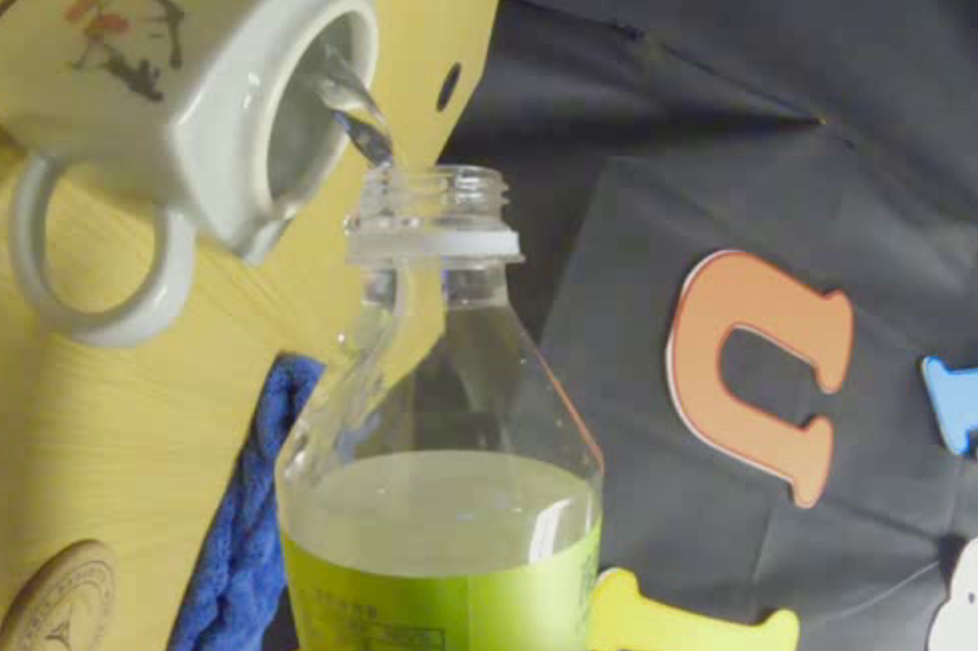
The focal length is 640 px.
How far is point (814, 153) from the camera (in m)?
0.877
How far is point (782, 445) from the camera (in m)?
0.743
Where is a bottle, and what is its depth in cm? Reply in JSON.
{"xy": [433, 457], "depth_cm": 9.9}
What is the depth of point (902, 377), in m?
0.843
